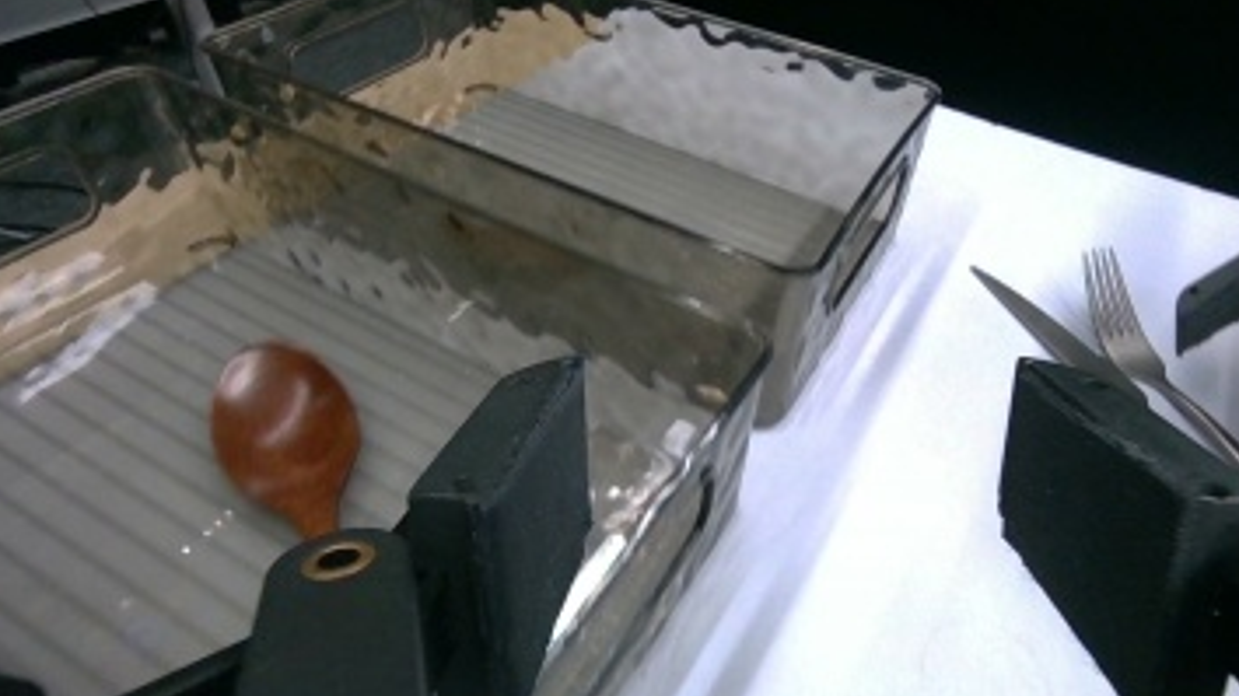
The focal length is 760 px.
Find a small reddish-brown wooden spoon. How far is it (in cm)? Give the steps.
Location: (288, 435)
Endpoints: (211, 416), (356, 457)
Apparent size = √((356 − 211)² + (457 − 416)²) = 151 px
Real size ≈ 4.5 cm
Distance = focal length × real size ÷ apparent size = 760 × 4.5 ÷ 151 = 22.6 cm
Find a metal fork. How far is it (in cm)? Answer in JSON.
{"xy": [1149, 354], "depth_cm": 32.0}
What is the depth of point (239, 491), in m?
0.24
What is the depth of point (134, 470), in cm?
24.5
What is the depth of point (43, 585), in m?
0.22
